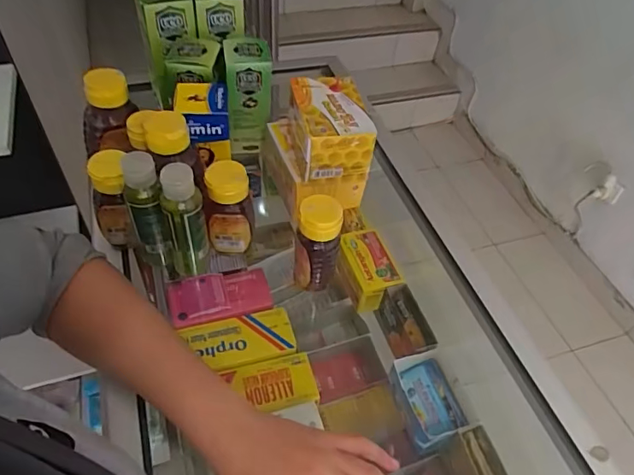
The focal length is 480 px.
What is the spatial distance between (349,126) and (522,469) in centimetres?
126.6

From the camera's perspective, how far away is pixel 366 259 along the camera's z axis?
721 mm

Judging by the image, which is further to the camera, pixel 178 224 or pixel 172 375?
pixel 178 224

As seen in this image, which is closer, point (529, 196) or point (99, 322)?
point (99, 322)

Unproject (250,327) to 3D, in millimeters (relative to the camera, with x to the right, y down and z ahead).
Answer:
(-88, 120, 641)

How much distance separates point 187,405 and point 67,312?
126 millimetres

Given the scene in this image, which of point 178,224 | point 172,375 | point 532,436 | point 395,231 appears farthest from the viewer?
point 395,231

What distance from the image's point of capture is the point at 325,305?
0.921m

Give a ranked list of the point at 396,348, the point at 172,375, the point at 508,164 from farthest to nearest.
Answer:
1. the point at 508,164
2. the point at 396,348
3. the point at 172,375

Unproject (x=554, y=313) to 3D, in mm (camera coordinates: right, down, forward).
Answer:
(864, 274, 1753)

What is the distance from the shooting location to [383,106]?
7.122 ft

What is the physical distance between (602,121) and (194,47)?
158.3 cm

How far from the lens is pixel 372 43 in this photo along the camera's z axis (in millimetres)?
2173

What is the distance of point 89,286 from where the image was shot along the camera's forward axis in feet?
1.274

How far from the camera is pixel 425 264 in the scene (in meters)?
1.811

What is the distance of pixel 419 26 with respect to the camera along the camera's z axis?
7.148ft

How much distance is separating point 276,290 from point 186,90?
0.488m

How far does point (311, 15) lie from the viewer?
85.55 inches

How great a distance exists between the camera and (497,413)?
1.406 metres

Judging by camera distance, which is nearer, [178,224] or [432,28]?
[178,224]

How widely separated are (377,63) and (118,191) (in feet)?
6.732

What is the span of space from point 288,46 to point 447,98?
808mm

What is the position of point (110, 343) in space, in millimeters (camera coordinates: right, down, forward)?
(-160, 82, 374)
